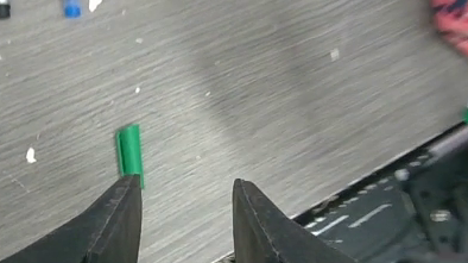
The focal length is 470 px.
Question: How far forward must the end effector still travel before its fingertips come level with the green cap near (128,136) in centimeters? Number only.
Answer: 10.6

Question: left/right distance from the fingertips to the green cap near (128,136)
In centimeters, please. Number only. Use signs: + is right.
Answer: -3.8

